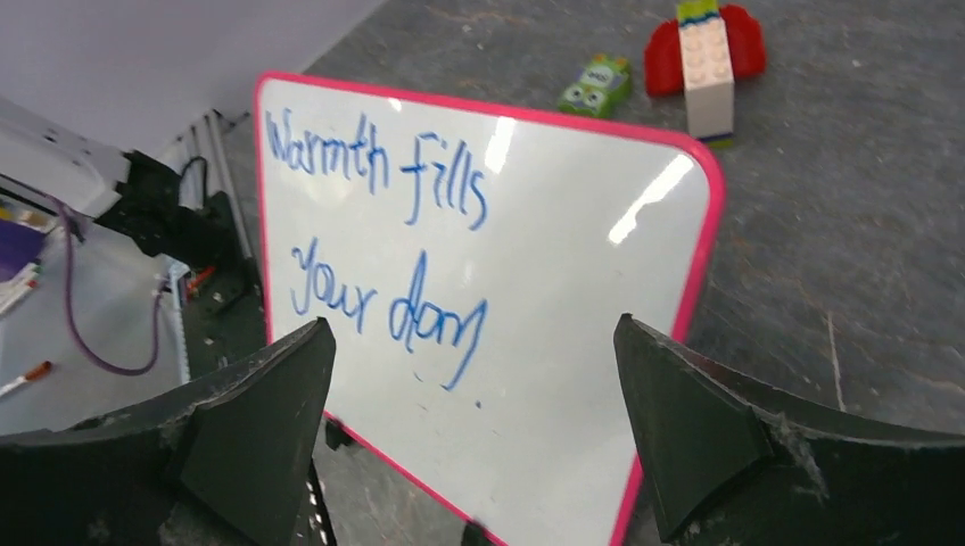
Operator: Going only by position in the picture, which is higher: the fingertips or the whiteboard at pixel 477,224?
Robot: The whiteboard at pixel 477,224.
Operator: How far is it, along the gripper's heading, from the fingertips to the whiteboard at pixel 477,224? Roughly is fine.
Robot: Roughly 12 centimetres.
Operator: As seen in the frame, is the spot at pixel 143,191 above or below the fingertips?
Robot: Above.
